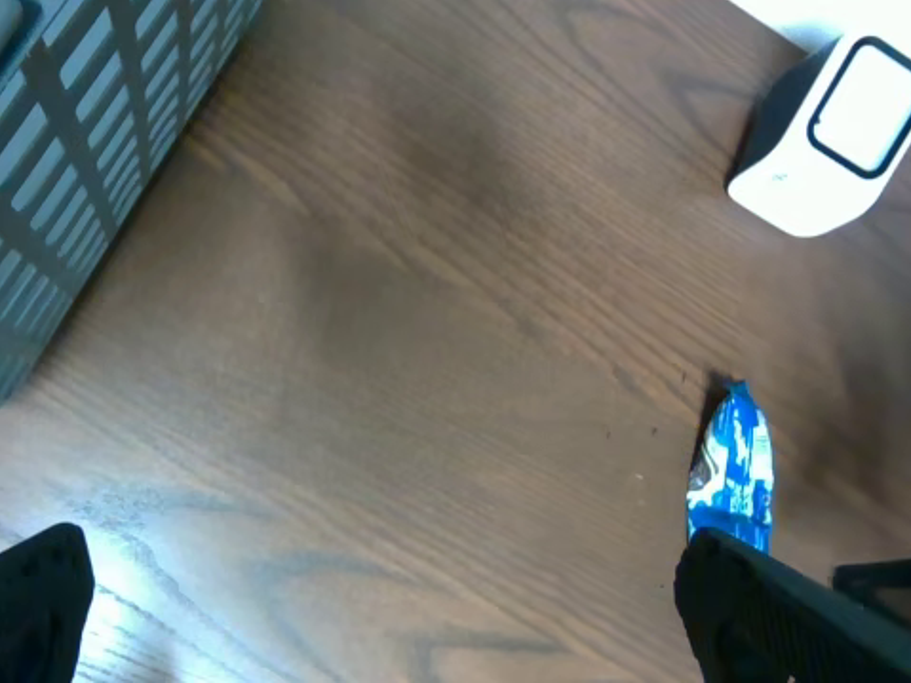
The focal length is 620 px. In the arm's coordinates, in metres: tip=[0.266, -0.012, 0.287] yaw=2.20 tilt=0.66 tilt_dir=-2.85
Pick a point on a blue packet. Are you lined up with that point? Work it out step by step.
Blue packet: at (729, 495)
Spot straight below the gripper: (256, 468)
Error right in the image ≈ 0.331 m
Error up in the image ≈ -0.017 m
Image right, in the arm's axes = (cos(yaw), sin(yaw)) = (cos(2.20), sin(2.20)) = (-0.589, 0.808)
Image up, in the arm's axes = (-sin(yaw), cos(yaw)) = (-0.808, -0.589)
Move = error right × image right + error up × image up = 0.331 × (-0.589, 0.808) + (-0.017) × (-0.808, -0.589) = (-0.181, 0.277) m
Goal = tip + move = (0.266, -0.012) + (-0.181, 0.277) = (0.085, 0.265) m
Length of the move = √((-0.181)² + 0.277²) = 0.331 m
Lined up (within 0.02 m)? 0.331 ≥ 0.02, so no
